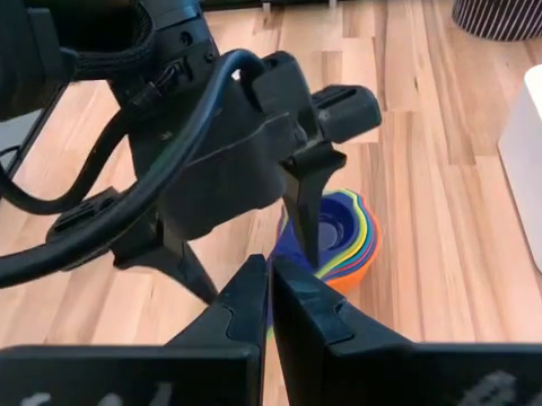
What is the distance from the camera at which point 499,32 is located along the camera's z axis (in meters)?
0.505

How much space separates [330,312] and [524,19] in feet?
1.878

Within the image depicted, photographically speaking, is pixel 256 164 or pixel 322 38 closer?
pixel 256 164

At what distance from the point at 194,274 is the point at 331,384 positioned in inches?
6.37

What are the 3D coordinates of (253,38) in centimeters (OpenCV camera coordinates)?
(-2.9, -25.7, 57.7)

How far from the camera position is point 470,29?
525 mm

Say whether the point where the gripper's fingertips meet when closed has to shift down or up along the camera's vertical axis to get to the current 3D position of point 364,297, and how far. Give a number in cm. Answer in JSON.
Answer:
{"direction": "down", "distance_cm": 6.5}

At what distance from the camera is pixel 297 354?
0.077 m

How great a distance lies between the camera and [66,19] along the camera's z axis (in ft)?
0.351

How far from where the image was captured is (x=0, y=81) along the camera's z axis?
0.089 m

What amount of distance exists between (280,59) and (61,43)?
0.238 ft

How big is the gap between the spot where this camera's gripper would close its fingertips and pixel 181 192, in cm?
4.2

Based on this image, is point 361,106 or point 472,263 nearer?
point 361,106

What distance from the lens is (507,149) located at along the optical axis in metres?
0.395

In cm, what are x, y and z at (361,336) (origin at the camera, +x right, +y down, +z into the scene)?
(1.5, 2.2, 6.3)

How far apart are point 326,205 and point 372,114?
132 mm

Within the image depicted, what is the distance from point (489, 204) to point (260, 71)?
1.105 feet

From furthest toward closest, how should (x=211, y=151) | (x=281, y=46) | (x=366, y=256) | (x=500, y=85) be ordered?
(x=281, y=46) → (x=500, y=85) → (x=366, y=256) → (x=211, y=151)

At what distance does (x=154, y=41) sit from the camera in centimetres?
14.9

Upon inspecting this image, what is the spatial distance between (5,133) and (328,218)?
48.9 cm

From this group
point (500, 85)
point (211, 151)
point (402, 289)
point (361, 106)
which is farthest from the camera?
point (500, 85)

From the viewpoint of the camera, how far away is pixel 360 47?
0.537 metres

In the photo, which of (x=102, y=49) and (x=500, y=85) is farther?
(x=500, y=85)

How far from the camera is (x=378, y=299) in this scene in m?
0.336

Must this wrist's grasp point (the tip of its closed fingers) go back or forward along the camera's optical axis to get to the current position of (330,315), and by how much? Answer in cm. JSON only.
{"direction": "back", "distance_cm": 3.9}

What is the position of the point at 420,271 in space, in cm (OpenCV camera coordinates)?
(13.5, 6.2, 34.7)

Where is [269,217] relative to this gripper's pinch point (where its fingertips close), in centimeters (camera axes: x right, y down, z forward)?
(-0.3, -0.4, 28.3)
